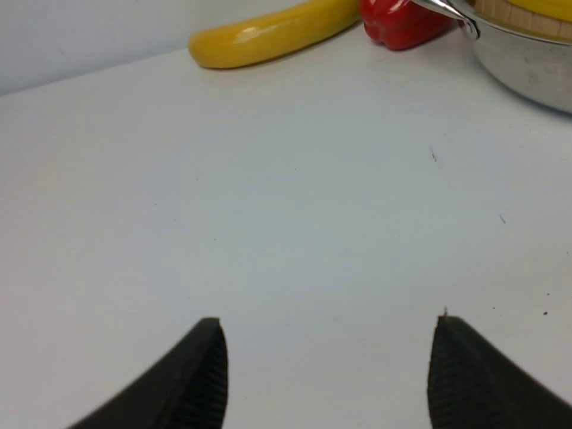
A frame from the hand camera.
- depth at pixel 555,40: 0.295 metres
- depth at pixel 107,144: 0.456 metres
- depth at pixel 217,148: 0.417 metres
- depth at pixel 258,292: 0.306 metres
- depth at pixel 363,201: 0.341 metres
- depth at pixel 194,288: 0.319 metres
